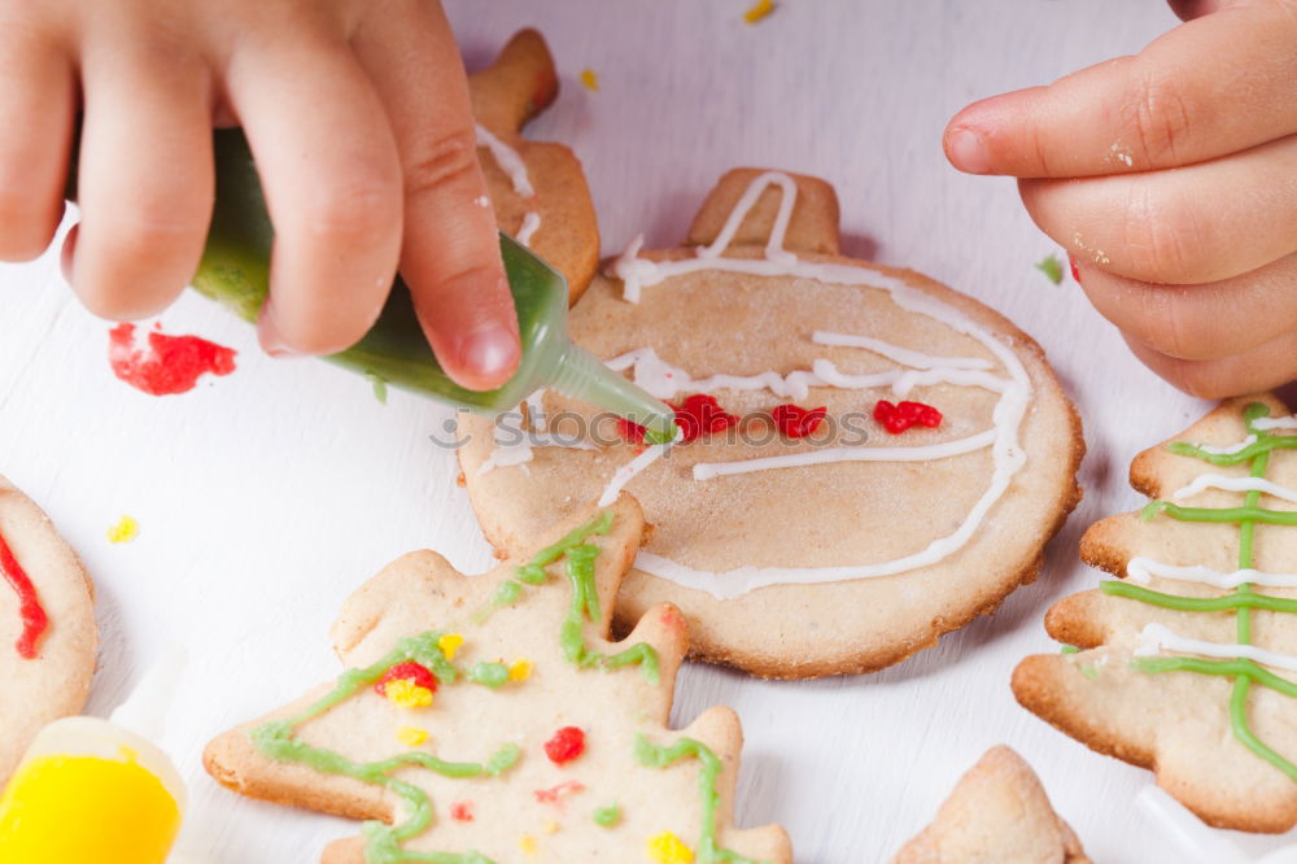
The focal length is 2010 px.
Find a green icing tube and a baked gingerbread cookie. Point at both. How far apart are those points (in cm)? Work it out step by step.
Green icing tube: at (402, 326), depth ≈ 25.0 cm
Baked gingerbread cookie: at (797, 439), depth ≈ 30.5 cm
Gap in the image plane ≈ 5.5 cm
Depth gap = 30.5 - 25.0 = 5.5 cm
Total distance = sqrt(gap in the image plane^2 + depth gap^2) = sqrt(5.5^2 + 5.5^2) = 7.8 cm
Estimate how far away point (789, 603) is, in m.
0.28
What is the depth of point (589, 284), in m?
0.33
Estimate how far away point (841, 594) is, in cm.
28.5
